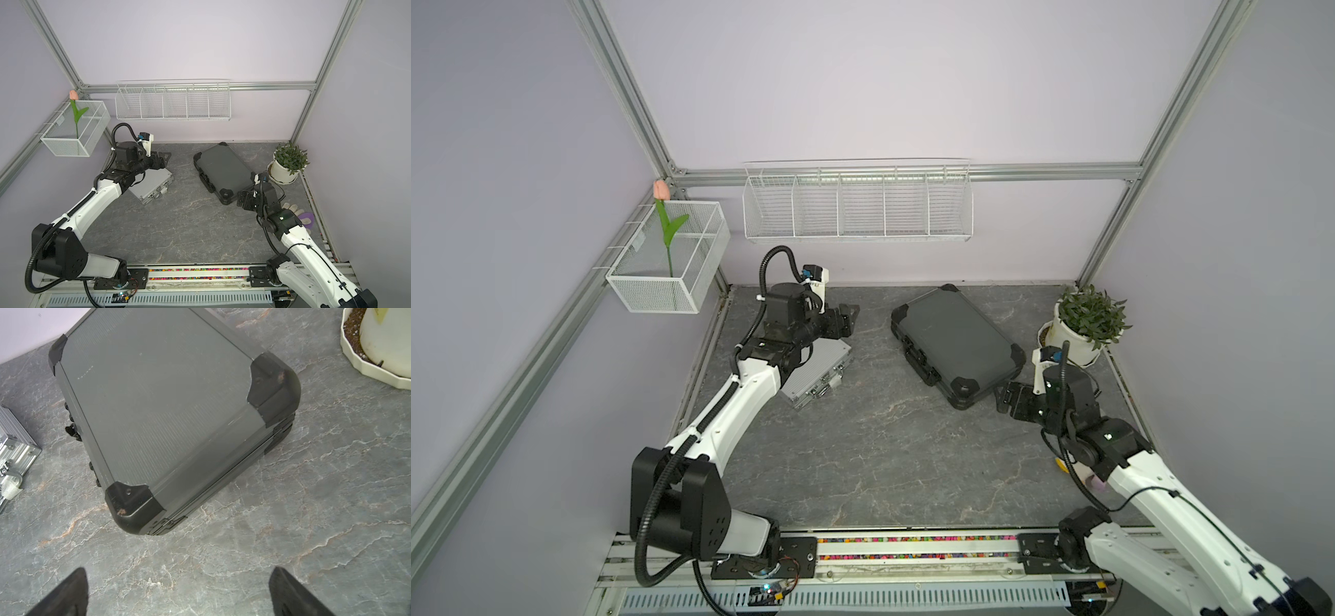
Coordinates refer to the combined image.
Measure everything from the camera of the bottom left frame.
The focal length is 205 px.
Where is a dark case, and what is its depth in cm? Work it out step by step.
Location: (158, 391)
Opposite edges: (87, 453), (238, 330)
Size in the image = √((238 - 87)² + (453 - 330)²) = 195 px
Physical size ≈ 20.2 cm
Depth = focal length × physical size / size in the image = 205 × 20.2 / 195 = 21.2 cm
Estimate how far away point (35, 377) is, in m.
0.507
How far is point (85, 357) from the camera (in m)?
0.284
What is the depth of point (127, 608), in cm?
26.8
